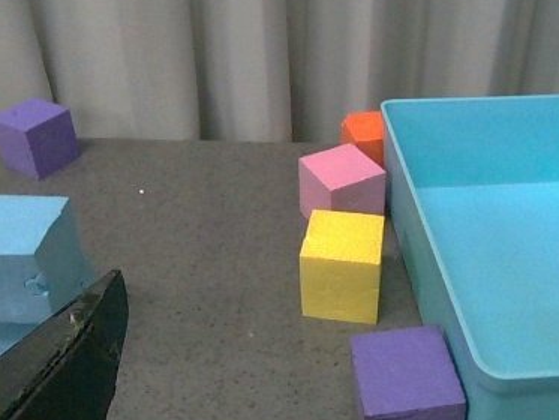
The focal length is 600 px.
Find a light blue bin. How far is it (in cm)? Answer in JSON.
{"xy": [528, 198], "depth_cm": 60.7}
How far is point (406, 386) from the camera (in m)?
0.34
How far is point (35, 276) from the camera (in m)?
0.38
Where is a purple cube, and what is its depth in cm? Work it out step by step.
Location: (411, 401)
Endpoints: (358, 406), (462, 391)
Apparent size = √((462 − 358)² + (406 − 391)²) = 105 px
Actual size ≈ 6.0 cm
Distance from the camera = focal length × actual size / apparent size = 600 × 6.0 / 105 = 34.3 cm
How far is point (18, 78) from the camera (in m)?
0.69
